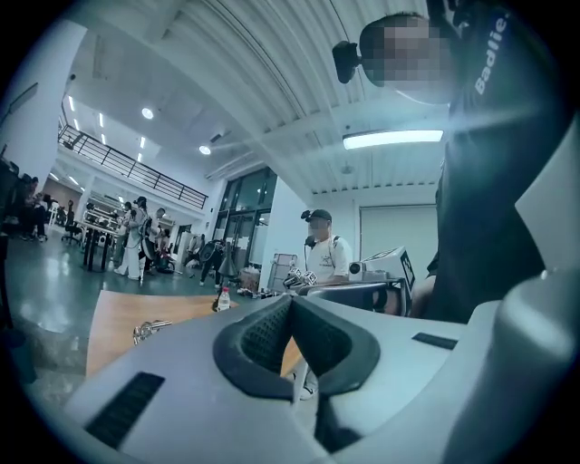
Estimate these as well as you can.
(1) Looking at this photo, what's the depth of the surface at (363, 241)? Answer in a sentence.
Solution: In this image, the depth of the surface at (363, 241) is roughly 2.63 m.
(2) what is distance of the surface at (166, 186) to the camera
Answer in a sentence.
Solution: From where the picture was taken, the surface at (166, 186) is about 4.52 m away.
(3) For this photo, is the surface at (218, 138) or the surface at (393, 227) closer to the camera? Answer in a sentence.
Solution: Of the surface at (393, 227) and the surface at (218, 138), the one nearer the lens is the surface at (393, 227).
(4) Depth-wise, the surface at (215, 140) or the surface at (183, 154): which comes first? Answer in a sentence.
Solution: In this photo, of the surface at (215, 140) and the surface at (183, 154), the one closer to the camera is the surface at (215, 140).
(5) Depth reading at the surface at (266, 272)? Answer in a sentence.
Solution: The surface at (266, 272) has a depth from the camera of 3.37 m.
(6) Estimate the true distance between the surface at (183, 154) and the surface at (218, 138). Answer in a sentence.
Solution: Going straight from the surface at (183, 154) to the surface at (218, 138) covers 2.35 m.
